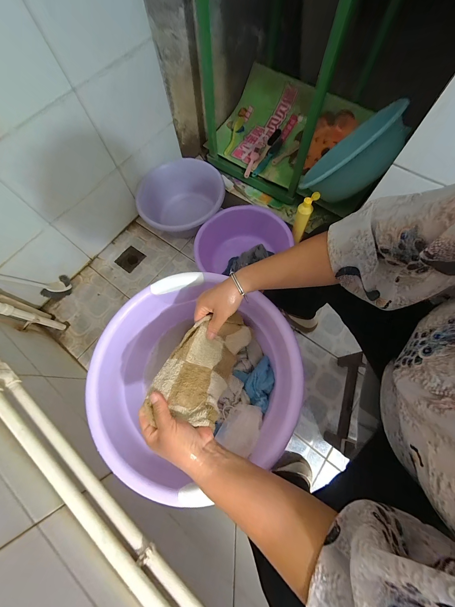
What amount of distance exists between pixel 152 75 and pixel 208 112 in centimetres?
23.7

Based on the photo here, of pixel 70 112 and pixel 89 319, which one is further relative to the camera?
pixel 89 319

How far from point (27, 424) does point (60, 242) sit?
708mm

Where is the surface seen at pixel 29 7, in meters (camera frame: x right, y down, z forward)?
(-0.456, -0.683, 0.518)

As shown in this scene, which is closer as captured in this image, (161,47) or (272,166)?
(161,47)

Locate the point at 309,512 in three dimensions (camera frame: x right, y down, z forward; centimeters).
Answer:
(9.3, 23.7, 25.5)

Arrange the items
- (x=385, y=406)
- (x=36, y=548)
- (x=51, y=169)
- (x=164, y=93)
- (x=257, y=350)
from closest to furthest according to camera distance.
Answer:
(x=36, y=548) < (x=385, y=406) < (x=257, y=350) < (x=51, y=169) < (x=164, y=93)

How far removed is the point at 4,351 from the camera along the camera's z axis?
58.2 cm

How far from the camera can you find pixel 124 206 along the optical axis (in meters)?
1.000

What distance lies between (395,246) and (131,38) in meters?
0.998

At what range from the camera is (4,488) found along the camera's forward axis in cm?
31.4

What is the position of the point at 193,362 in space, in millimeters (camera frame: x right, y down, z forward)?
(-56, 96, 370)

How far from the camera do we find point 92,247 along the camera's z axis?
3.241ft

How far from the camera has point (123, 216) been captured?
40.33 inches

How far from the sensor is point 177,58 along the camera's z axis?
0.840 metres

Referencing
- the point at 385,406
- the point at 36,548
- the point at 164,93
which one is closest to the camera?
the point at 36,548

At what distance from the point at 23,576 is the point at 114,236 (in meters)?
1.041

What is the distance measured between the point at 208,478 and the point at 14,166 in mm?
916

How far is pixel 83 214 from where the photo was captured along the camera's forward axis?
35.20 inches

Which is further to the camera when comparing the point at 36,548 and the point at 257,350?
the point at 257,350

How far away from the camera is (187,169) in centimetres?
96.1

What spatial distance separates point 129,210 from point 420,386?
3.749ft

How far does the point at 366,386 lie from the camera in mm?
526
